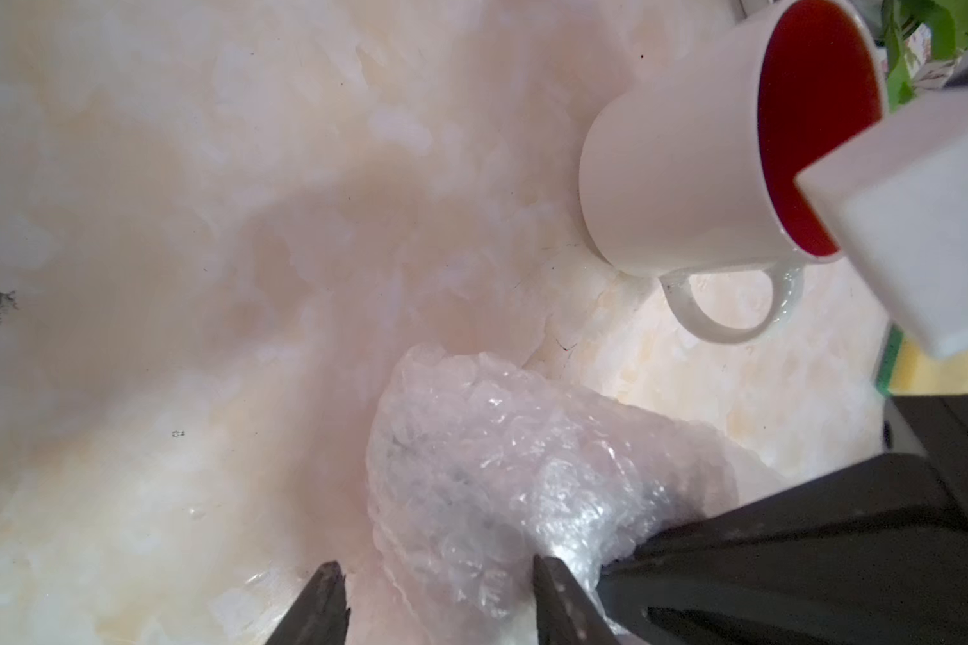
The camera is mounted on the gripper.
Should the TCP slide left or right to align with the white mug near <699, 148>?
I'd say right.
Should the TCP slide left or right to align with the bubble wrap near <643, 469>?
I'd say right.
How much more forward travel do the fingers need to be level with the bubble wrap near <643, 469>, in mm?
About 32 mm.
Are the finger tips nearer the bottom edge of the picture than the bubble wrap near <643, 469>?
Yes.
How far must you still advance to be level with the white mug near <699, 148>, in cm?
Looks like 10.2 cm.
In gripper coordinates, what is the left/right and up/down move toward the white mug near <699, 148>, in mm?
It's 94 mm right and 79 mm up.
